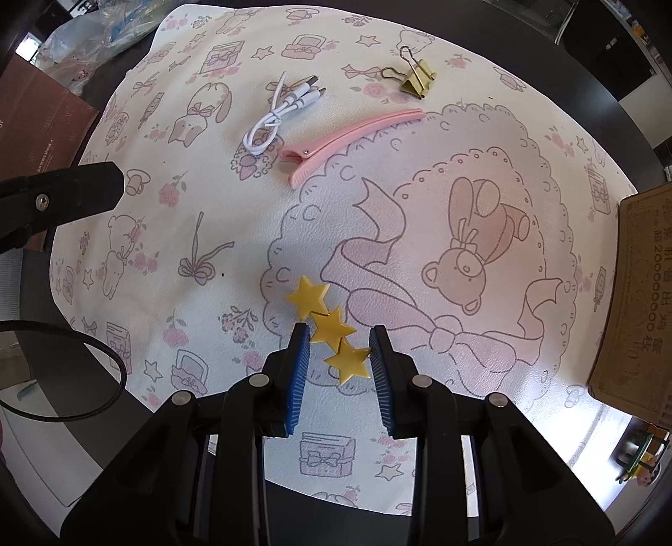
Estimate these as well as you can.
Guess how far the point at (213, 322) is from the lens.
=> The point at (213, 322) sits about 14.4 cm away.
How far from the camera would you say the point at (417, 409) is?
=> About 6.6 cm from the camera.
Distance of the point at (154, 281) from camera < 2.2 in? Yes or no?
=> No
